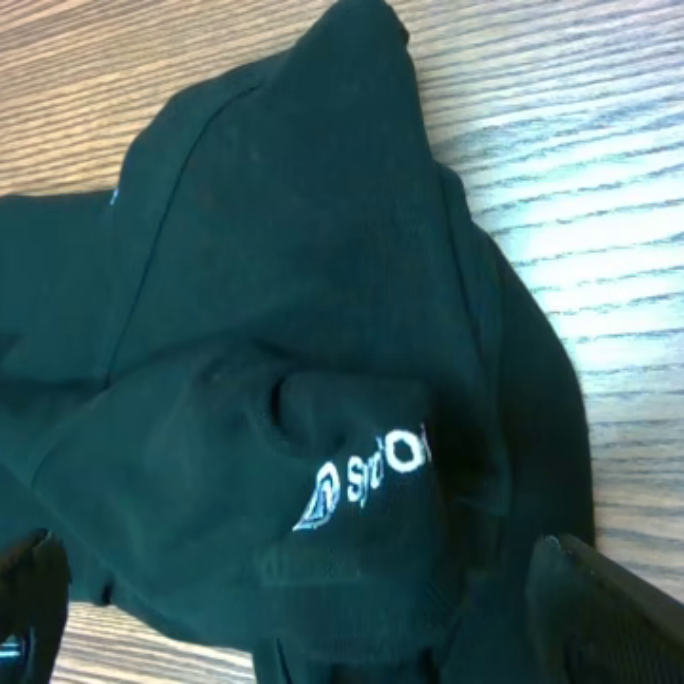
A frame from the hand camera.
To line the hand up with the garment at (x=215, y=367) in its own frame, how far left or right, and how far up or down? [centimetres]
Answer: left: 2.8, down: 2.3
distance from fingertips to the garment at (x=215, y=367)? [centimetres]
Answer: 11.6
